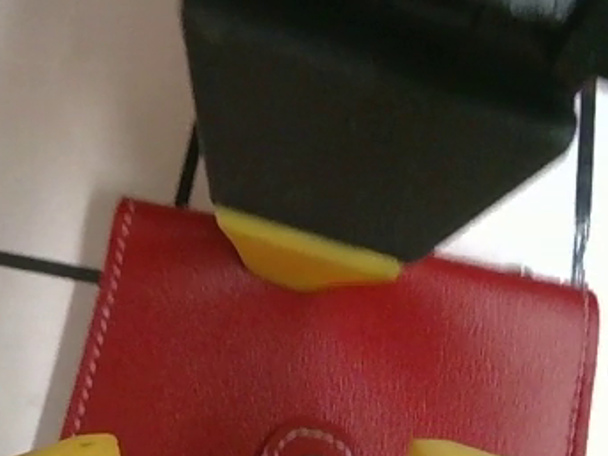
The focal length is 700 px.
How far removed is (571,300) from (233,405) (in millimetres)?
76

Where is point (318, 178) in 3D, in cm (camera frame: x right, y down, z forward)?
(0.2, -0.8, 11.0)

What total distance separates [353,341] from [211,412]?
33 mm

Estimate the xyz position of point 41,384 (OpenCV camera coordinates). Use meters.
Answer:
(-0.062, 0.037, 0.161)

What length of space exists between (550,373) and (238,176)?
83mm

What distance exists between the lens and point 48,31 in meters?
0.19

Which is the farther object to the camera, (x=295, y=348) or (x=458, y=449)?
(x=295, y=348)

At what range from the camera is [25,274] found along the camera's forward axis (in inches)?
6.63

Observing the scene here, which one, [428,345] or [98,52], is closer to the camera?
[428,345]

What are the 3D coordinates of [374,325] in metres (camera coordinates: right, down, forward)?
(0.015, 0.021, 0.150)

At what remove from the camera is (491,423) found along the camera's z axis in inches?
5.80

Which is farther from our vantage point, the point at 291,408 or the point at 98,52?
the point at 98,52

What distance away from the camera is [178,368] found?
14.5cm

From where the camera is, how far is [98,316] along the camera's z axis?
14.8cm

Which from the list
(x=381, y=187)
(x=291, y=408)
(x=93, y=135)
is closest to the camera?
(x=381, y=187)

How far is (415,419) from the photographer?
14.6 cm

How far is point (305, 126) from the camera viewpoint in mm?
102

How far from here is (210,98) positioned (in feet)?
0.33

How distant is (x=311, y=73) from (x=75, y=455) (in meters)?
0.06

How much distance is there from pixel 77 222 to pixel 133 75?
4.3 cm

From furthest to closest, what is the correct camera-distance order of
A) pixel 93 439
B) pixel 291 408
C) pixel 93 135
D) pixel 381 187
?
pixel 93 135
pixel 291 408
pixel 381 187
pixel 93 439

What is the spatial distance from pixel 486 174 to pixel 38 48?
13.6 cm

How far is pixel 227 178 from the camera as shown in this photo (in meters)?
0.11
